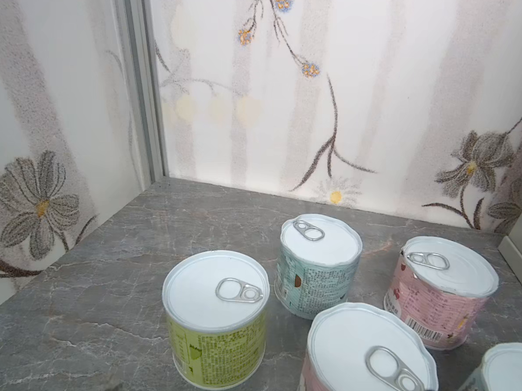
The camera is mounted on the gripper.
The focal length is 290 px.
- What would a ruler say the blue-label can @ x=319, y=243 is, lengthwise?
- About 9.4 centimeters.
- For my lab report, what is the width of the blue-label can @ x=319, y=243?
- About 6.7 centimeters.
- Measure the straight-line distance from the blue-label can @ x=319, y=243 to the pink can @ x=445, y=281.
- About 10.3 centimeters.
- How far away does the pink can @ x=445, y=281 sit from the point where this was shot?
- About 23.5 centimeters.
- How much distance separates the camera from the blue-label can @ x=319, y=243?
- About 26.4 centimeters.
